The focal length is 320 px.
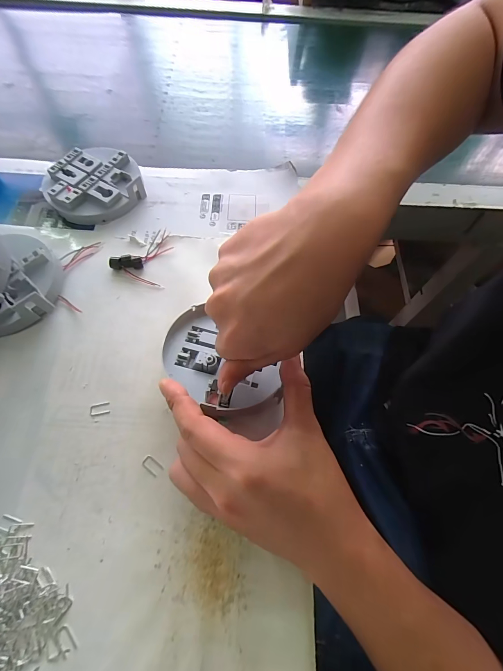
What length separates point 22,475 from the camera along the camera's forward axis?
246mm

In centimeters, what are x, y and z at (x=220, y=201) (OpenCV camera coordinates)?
(-3.6, -15.5, 36.9)

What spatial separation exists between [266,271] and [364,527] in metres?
0.17

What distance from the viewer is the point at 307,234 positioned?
0.18 metres

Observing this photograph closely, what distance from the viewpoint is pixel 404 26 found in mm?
581

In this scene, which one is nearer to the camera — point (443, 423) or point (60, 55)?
point (443, 423)

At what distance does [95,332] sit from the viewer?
0.972 ft

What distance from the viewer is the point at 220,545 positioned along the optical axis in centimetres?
23.3

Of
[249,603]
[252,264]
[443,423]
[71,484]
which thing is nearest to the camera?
[252,264]

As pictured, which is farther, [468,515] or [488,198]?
[488,198]

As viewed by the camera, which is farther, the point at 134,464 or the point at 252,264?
the point at 134,464

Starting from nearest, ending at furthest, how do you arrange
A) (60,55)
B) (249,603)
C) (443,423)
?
(249,603) < (443,423) < (60,55)

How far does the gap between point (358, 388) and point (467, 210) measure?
0.830 feet

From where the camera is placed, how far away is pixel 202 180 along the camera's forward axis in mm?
381

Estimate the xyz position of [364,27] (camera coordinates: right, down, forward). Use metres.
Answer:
(0.204, -0.556, 0.577)

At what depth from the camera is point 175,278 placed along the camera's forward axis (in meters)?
0.32

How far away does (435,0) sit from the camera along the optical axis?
592mm

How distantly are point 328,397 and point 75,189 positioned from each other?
37.0 centimetres

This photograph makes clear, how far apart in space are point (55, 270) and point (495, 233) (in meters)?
0.53

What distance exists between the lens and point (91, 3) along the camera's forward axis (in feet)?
1.85

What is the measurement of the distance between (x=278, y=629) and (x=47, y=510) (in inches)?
7.23

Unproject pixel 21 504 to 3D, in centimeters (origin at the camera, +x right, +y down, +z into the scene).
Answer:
(-17.1, 12.5, 23.7)

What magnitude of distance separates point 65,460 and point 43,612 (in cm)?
9.4
